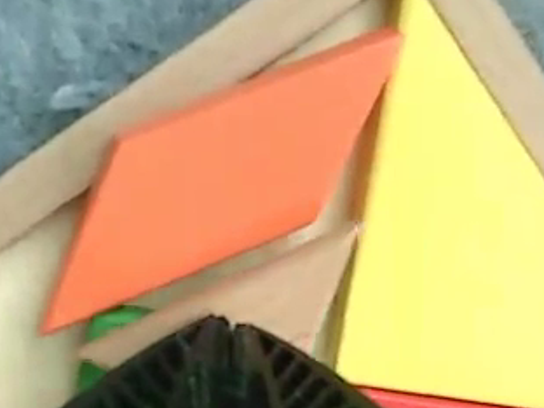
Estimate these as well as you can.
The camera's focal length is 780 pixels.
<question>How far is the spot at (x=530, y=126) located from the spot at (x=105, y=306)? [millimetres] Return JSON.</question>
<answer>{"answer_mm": 77}</answer>
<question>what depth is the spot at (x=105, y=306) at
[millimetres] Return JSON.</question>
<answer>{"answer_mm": 131}</answer>
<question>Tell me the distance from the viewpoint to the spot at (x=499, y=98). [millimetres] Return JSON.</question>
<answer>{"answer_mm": 130}</answer>
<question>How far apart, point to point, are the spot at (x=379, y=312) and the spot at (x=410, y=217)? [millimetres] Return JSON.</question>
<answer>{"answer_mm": 17}</answer>
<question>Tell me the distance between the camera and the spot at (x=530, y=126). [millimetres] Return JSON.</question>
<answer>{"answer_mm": 132}</answer>
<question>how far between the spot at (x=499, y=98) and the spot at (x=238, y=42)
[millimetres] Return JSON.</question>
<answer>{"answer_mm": 44}</answer>
